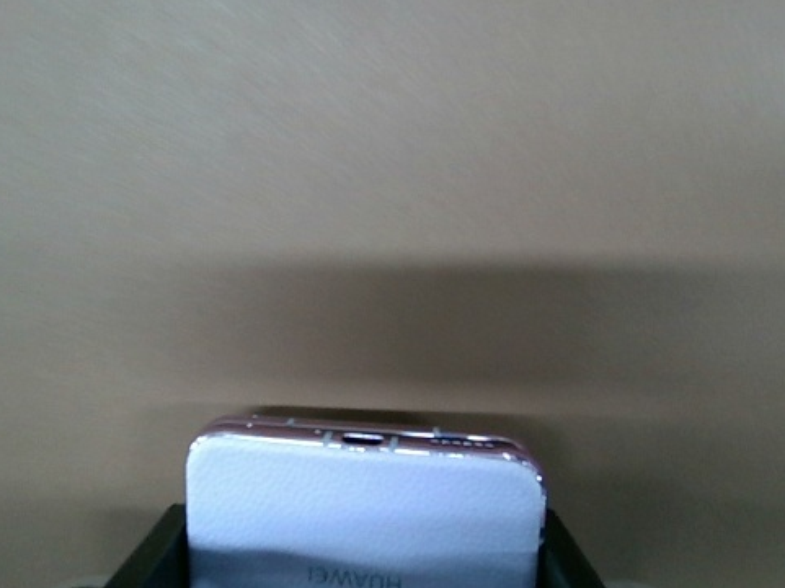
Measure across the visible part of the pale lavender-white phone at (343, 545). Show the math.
Real span ≈ 7.2 cm
Endpoints: (190, 545), (537, 545)
Apparent span = 537 − 190 = 347 px
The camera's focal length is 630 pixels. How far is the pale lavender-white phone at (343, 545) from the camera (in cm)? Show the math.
Distance = focal length × real span ÷ apparent span = 630 × 7.2 ÷ 347 = 13.1 cm
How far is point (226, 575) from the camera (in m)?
0.131
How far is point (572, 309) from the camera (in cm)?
15.3
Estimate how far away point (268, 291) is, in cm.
15.1
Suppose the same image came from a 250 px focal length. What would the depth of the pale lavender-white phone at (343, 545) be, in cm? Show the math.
Distance = focal length × real span ÷ apparent span = 250 × 7.2 ÷ 347 = 5.2 cm
